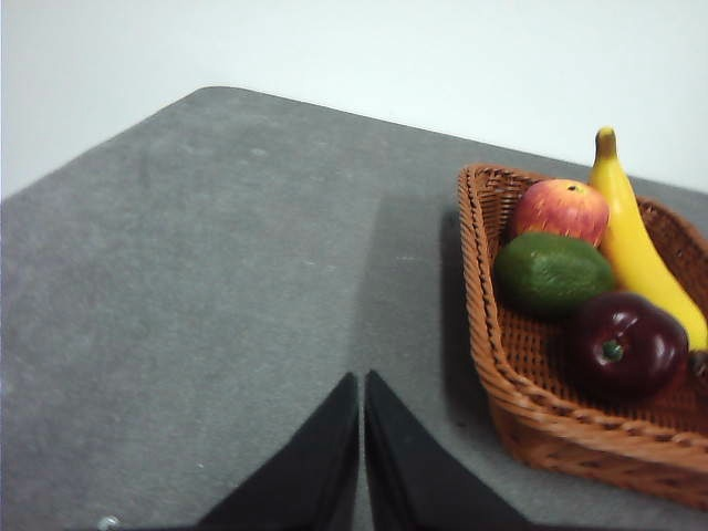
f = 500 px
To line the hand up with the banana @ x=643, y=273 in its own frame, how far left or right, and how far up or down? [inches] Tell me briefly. You'd move 7.7 in right and 2.3 in down.
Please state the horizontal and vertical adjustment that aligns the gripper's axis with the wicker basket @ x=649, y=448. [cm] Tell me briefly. Go 11.3 cm right and 6.7 cm down.
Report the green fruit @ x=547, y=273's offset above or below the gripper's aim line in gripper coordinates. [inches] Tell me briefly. Go 1.8 in down.
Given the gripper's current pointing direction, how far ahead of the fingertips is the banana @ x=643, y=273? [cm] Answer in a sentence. The banana @ x=643, y=273 lies ahead of the gripper tips, along the gripper axis, by 22.5 cm.
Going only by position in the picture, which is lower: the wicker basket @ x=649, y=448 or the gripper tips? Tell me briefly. In the picture, the wicker basket @ x=649, y=448 appears lower than the gripper tips.
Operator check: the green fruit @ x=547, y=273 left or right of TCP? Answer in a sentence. Compared with the jaws, the green fruit @ x=547, y=273 is off to the right.
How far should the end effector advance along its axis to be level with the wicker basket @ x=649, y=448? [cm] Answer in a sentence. For the fingertips to be even with the wicker basket @ x=649, y=448, the arm must advance 5.8 cm.
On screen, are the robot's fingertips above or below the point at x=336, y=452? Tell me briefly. In the picture, the robot's fingertips are above the point at x=336, y=452.
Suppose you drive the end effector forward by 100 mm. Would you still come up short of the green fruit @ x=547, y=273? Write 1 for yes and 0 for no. 1
